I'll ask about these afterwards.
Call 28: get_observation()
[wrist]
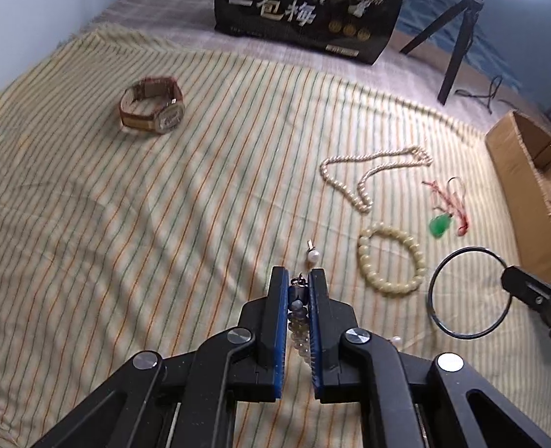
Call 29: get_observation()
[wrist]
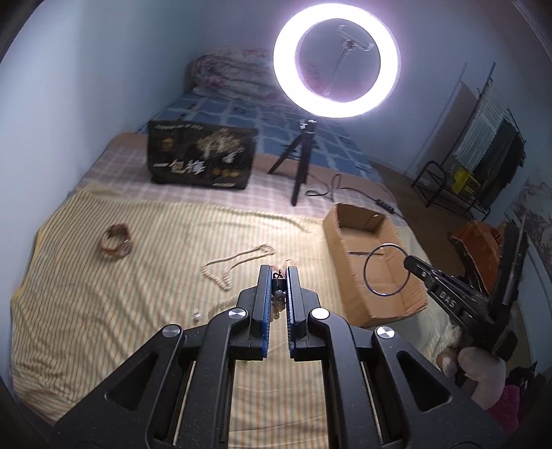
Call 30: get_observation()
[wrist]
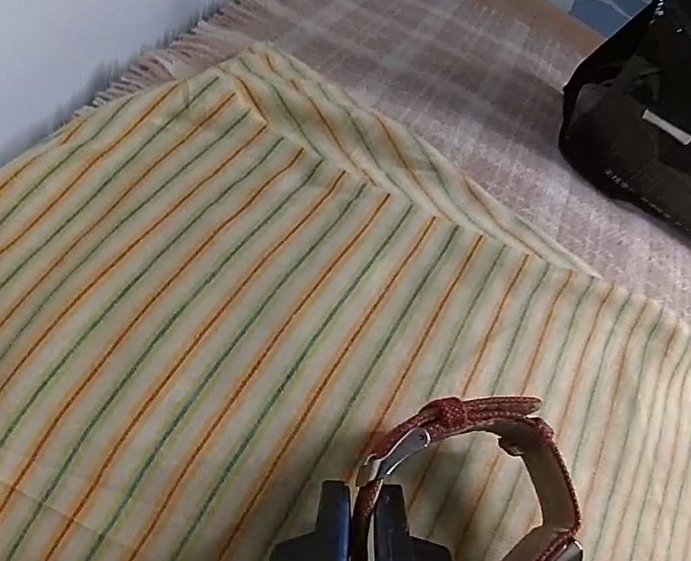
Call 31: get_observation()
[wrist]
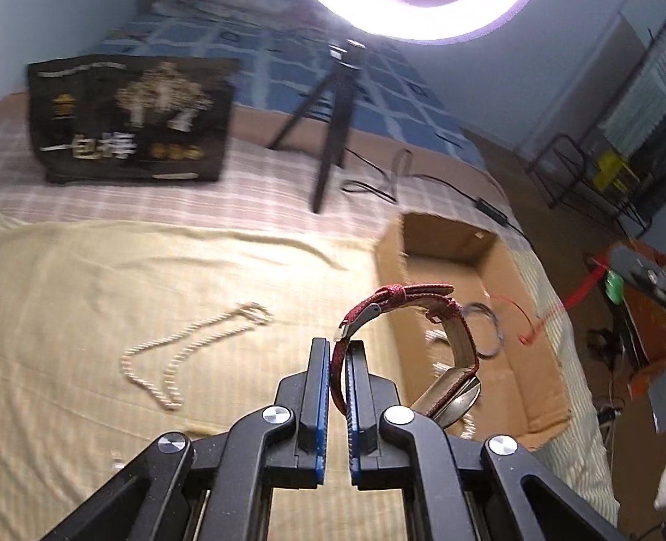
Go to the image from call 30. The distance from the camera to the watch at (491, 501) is 14 cm.
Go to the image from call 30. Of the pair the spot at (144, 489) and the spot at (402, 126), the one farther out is the spot at (402, 126).
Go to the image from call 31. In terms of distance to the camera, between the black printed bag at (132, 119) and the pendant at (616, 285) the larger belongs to the black printed bag.
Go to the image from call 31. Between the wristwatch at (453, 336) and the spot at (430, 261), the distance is 28 cm.
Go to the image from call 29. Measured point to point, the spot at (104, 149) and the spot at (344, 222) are 68 cm apart.
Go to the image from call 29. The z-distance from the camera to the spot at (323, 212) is 52 cm.
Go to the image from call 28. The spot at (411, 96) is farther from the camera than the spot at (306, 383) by 17 cm.
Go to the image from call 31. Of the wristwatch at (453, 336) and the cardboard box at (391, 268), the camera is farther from the cardboard box.
